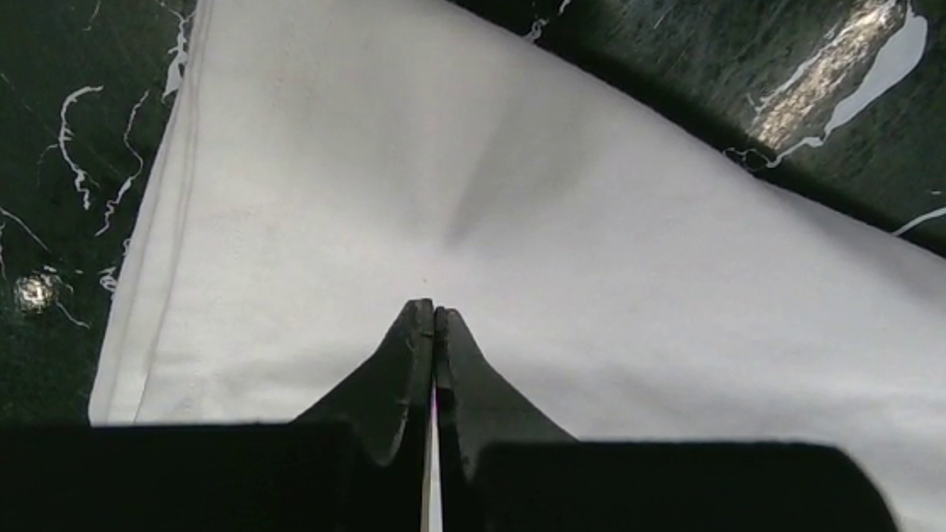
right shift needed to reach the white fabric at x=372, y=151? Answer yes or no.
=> No
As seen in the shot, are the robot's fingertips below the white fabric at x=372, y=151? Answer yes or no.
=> Yes.
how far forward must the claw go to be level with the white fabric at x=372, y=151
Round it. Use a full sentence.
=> Along where the gripper points, the separation between its tips and the white fabric at x=372, y=151 is 3 cm.
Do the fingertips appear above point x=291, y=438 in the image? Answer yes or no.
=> Yes.
